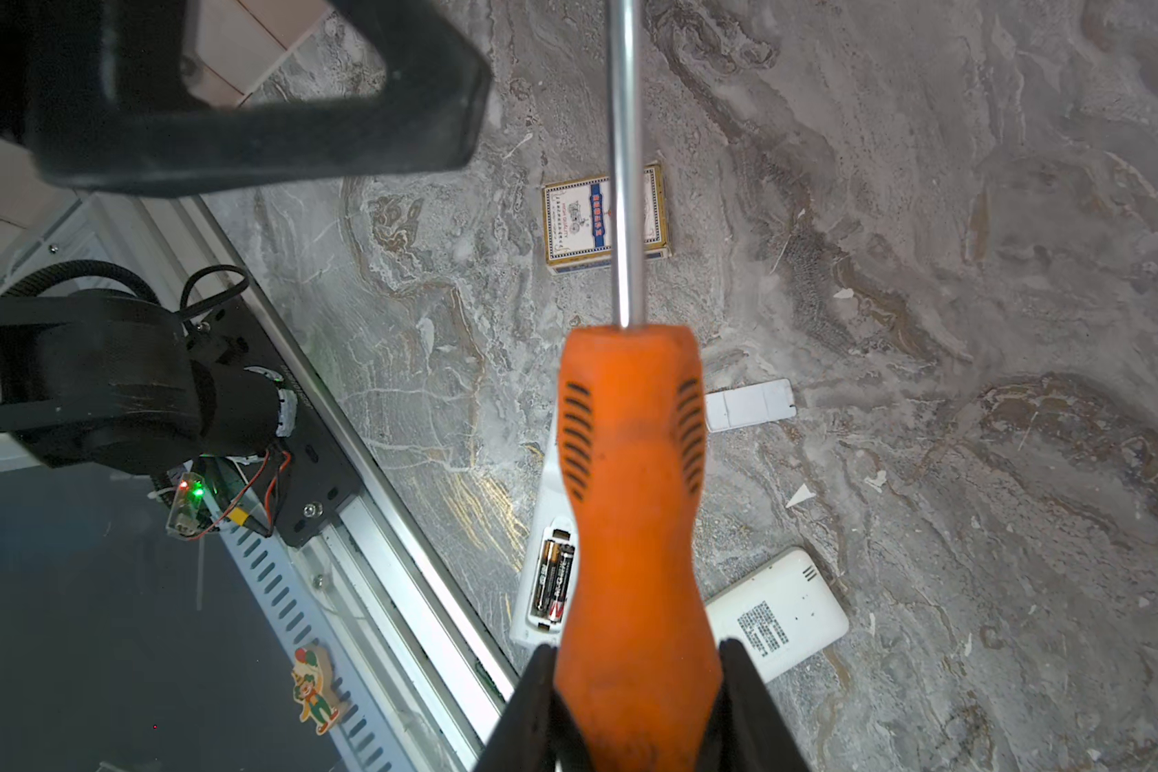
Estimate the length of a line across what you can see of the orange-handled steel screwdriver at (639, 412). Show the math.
Real size ≈ 2.3 cm
Edges: (559, 412), (704, 412)
Size in pixels = 704 - 559 = 145 px
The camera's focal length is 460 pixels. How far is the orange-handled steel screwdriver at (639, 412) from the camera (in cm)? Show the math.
Distance from the camera = focal length · real size / size in pixels = 460 · 2.3 / 145 = 7.3 cm
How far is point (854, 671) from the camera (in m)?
0.286
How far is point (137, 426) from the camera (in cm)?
24.3
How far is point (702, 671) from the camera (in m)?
0.071
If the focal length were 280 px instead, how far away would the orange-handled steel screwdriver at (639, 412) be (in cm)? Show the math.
Distance from the camera = focal length · real size / size in pixels = 280 · 2.3 / 145 = 4.4 cm
